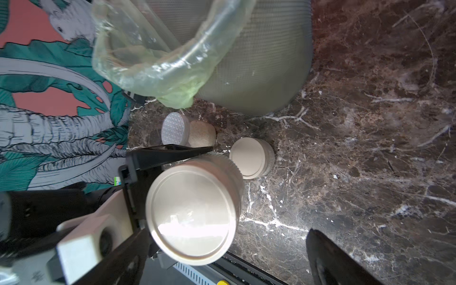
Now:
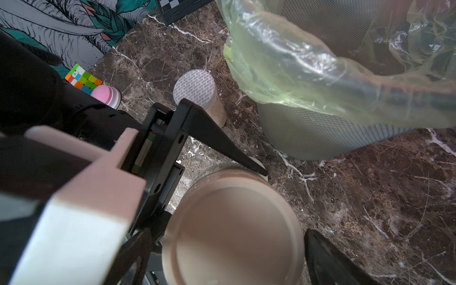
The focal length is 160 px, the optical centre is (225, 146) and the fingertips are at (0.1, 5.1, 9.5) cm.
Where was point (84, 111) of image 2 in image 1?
[101, 198]
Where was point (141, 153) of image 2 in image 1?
[130, 199]
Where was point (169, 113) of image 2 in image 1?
[127, 167]
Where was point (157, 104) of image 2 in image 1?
[119, 167]
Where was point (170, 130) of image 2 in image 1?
[133, 176]
